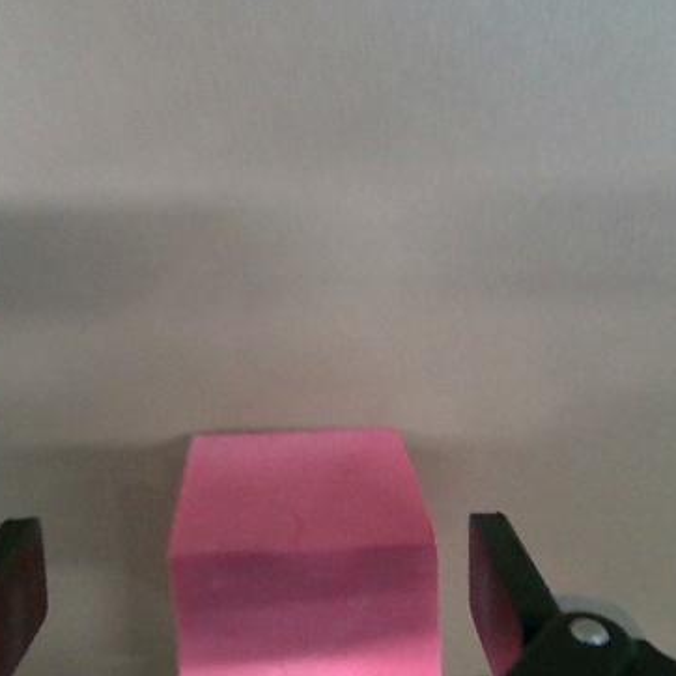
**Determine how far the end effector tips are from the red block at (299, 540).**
Approximately 0.016 metres.

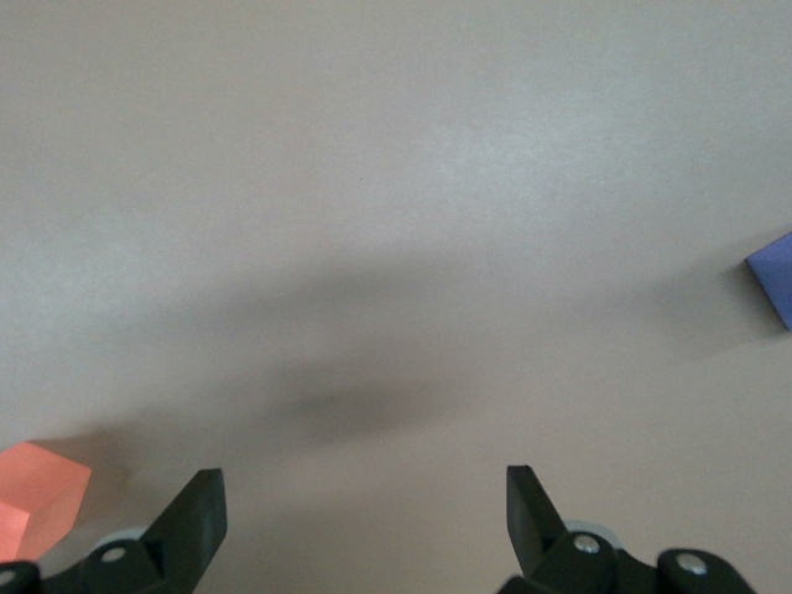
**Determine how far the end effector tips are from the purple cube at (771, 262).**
Approximately 0.302 metres.

